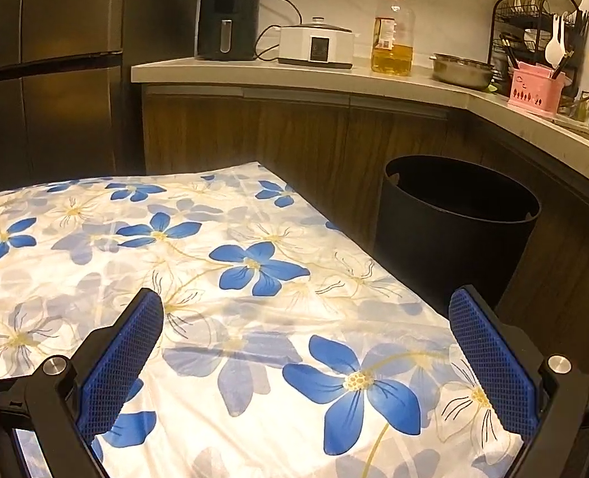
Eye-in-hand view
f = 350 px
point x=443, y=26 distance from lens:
47.2 in
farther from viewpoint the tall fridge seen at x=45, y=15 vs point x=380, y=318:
the tall fridge seen at x=45, y=15
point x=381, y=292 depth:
13.6 in
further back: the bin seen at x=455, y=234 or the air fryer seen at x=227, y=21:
the air fryer
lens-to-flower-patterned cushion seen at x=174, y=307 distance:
11.5 in
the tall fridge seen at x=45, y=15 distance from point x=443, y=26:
59.8 in
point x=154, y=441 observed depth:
7.5 in
